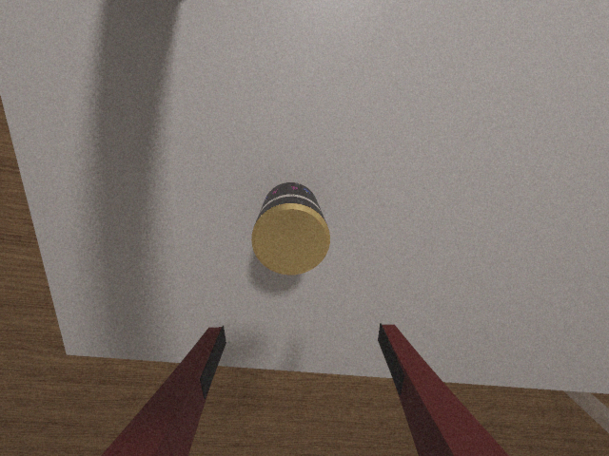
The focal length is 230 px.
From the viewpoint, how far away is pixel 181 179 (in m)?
0.29

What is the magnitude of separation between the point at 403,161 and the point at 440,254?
0.16 metres

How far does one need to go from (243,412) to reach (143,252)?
1.69m

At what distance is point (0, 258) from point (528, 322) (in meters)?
1.87

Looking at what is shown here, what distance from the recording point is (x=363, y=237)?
0.34 m

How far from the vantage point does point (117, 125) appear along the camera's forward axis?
10.51 inches

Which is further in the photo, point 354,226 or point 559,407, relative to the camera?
point 559,407

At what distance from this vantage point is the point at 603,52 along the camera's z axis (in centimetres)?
26.8

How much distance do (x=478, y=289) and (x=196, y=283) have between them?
456 millimetres

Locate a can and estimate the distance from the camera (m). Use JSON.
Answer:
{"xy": [290, 231], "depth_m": 0.209}

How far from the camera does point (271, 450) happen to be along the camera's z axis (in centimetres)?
169.7

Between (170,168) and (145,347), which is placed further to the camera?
(145,347)

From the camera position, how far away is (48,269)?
12.90 inches

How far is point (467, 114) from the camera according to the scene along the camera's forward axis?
285 mm

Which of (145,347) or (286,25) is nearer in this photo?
(286,25)

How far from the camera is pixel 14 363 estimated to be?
1.26 meters

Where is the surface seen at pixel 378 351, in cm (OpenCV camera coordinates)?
(13.6, 22.7, 42.6)

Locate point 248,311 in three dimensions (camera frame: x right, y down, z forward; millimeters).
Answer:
(-90, 135, 375)
